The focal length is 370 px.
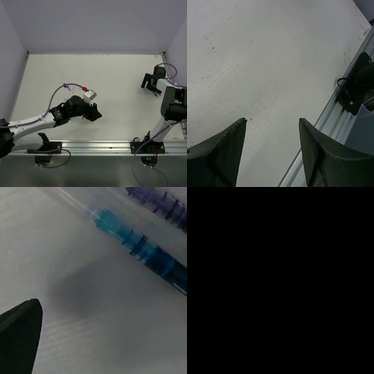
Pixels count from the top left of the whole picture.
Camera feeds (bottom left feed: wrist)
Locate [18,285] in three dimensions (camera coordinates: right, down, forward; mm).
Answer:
(-32, 2, 166)

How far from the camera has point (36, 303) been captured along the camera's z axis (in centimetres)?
14.9

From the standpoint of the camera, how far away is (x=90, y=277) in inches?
6.28

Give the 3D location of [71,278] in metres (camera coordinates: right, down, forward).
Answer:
(-0.009, -0.001, 0.161)

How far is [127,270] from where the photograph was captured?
6.15 inches

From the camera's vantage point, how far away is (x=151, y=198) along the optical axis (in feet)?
0.462

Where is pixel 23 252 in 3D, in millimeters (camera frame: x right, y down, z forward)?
(-29, -12, 160)

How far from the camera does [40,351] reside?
0.575ft

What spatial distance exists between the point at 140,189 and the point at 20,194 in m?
0.049

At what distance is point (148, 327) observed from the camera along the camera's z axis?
0.164m

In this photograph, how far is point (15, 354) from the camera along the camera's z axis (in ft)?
0.413

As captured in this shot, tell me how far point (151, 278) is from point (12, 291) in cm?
6.0

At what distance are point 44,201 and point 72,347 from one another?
66 millimetres

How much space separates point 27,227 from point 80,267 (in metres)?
0.027

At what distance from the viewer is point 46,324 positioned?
17.0cm

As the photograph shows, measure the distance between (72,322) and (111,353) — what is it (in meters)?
0.023

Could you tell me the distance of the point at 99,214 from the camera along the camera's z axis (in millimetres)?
149
